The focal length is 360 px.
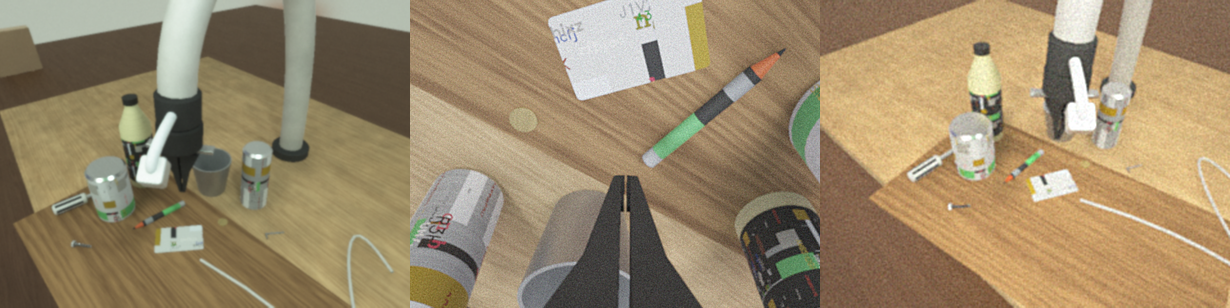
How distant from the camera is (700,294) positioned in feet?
1.21

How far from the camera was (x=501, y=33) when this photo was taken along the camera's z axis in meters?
0.21

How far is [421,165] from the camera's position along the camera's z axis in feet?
0.88

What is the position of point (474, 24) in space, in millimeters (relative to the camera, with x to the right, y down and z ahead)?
(-80, -74, 204)

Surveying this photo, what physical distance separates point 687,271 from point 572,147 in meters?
0.18

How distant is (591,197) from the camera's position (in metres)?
0.27

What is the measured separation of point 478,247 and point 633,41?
161mm

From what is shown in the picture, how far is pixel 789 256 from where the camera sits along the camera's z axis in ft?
0.78

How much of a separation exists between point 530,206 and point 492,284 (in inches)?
4.76

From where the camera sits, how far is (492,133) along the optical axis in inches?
9.84

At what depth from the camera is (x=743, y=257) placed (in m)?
0.33

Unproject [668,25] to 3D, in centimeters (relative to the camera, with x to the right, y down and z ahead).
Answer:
(3.1, -7.4, 20.4)

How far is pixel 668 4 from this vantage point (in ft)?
0.65

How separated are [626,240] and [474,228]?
10.1 cm

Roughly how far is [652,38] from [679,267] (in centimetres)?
22.5

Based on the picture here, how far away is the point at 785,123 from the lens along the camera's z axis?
0.24 metres

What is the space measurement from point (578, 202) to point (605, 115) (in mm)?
70

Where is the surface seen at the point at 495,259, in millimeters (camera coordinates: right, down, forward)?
(-111, 97, 332)
